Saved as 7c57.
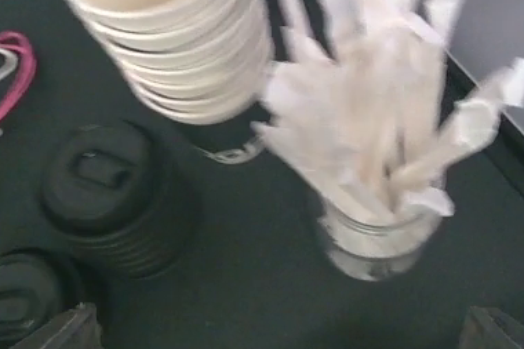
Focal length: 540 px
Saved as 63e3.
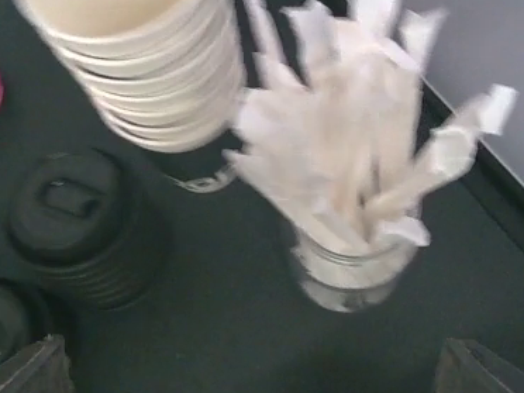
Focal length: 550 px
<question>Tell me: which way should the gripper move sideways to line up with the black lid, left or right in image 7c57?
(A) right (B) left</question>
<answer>(B) left</answer>
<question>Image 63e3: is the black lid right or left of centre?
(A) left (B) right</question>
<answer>(A) left</answer>
